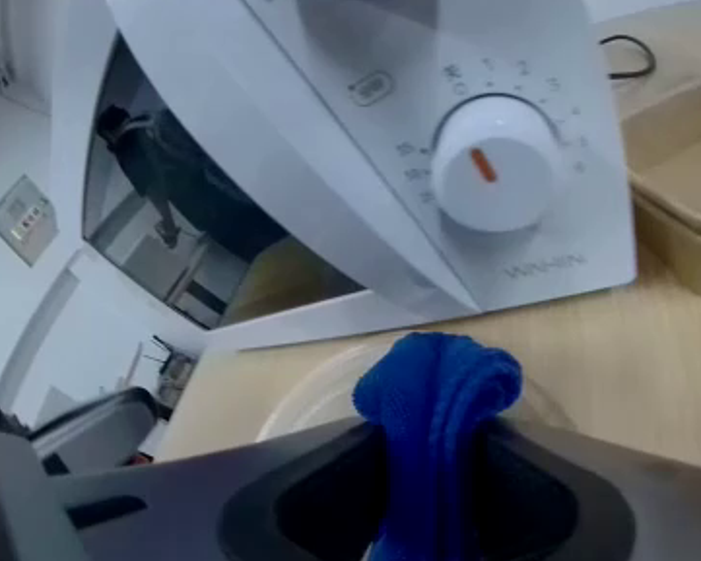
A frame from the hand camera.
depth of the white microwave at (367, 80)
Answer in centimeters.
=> That's 8 centimeters.
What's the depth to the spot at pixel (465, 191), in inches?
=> The camera is 3 inches from the spot at pixel (465, 191).
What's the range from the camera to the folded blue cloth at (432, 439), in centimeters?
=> Looks like 8 centimeters.
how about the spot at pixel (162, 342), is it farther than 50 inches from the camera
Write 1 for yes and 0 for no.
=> 1
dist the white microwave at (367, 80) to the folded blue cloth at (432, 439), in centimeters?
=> Straight line: 11 centimeters.
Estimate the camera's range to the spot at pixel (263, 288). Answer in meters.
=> It's roughly 0.21 meters from the lens.
